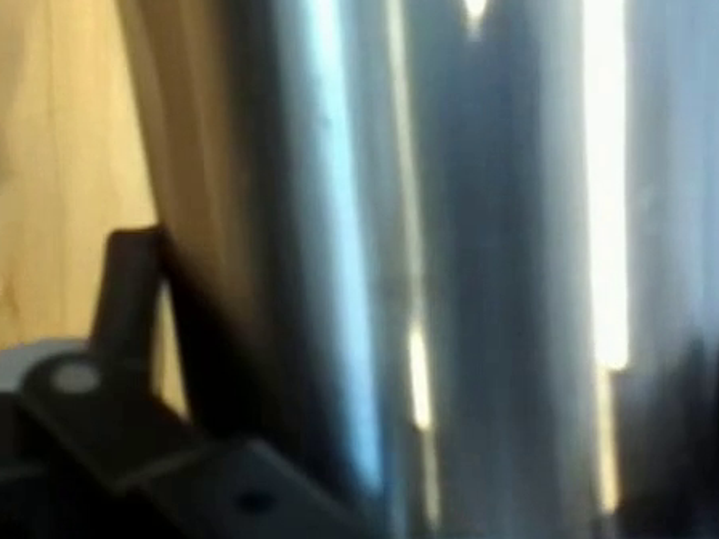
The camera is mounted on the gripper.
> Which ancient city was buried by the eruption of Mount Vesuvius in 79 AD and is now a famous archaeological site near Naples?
Pompeii
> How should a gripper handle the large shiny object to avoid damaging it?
It should grasp the object gently but firmly by its sides, since a polished surface may slip or scratch.
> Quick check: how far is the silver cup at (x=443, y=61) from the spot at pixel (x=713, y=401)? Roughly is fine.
2 inches
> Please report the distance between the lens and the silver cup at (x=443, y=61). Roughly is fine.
5 inches
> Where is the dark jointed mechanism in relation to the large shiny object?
The dark jointed mechanism is next to the shiny object, on its left side in the view.
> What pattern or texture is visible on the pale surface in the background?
The pale surface shows a wood grain.
